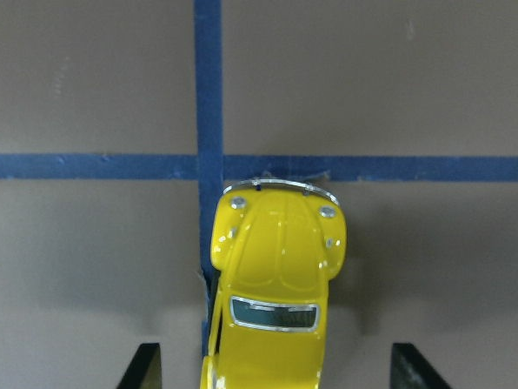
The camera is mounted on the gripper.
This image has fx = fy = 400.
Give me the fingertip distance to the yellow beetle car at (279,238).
about 5.3 centimetres
